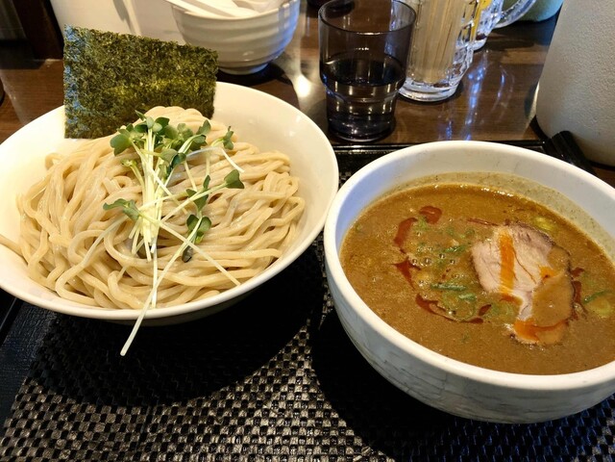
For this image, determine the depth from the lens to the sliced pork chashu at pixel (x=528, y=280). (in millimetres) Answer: 348 mm
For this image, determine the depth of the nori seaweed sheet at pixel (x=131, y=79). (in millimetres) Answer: 509 mm
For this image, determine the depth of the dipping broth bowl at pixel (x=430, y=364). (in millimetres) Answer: 287 mm
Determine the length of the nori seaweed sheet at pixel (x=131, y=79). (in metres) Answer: 0.111 m
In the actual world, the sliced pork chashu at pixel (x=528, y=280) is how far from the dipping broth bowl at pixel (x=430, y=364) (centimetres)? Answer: 8.9 cm
